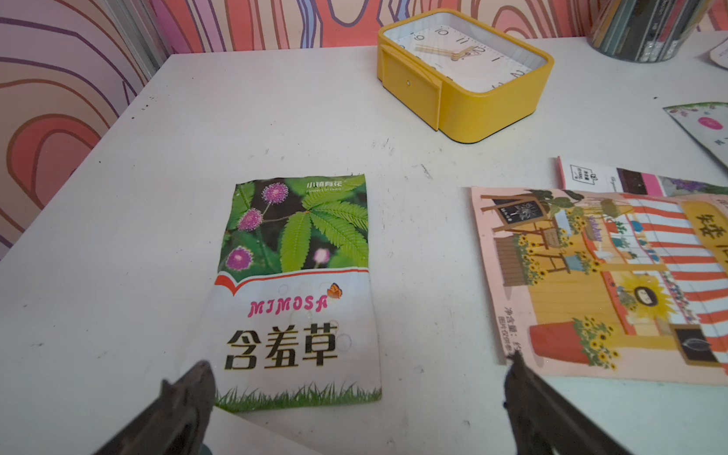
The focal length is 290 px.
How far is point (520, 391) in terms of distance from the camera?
0.294 feet

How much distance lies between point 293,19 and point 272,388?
39.7 centimetres

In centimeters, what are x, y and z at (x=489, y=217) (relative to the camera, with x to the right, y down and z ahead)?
(8.5, -0.7, 20.2)

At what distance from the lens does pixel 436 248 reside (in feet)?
0.64

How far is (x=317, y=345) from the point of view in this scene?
163 millimetres

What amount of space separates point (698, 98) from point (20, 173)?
1.997 feet

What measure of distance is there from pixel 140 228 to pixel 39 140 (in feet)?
0.53

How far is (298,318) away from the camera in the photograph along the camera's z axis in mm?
170

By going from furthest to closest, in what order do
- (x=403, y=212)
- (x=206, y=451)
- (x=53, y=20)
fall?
(x=53, y=20) → (x=403, y=212) → (x=206, y=451)

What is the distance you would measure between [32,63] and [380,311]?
0.37m

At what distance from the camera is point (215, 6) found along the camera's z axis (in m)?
0.36

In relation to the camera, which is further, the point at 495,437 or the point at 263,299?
the point at 263,299

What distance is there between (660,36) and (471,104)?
9.37 inches

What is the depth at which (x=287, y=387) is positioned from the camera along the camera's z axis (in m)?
0.15

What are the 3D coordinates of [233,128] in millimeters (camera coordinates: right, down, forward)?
(-126, -90, 274)

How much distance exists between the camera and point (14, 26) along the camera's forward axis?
238 millimetres

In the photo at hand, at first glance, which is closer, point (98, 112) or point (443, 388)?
point (443, 388)

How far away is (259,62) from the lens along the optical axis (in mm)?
347

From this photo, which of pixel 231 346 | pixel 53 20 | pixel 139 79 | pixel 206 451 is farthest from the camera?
pixel 139 79

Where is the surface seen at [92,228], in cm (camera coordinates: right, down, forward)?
(-20.4, 0.1, 21.4)

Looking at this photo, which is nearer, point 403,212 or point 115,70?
point 403,212

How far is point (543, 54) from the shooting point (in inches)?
9.60

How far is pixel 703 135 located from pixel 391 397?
0.31m
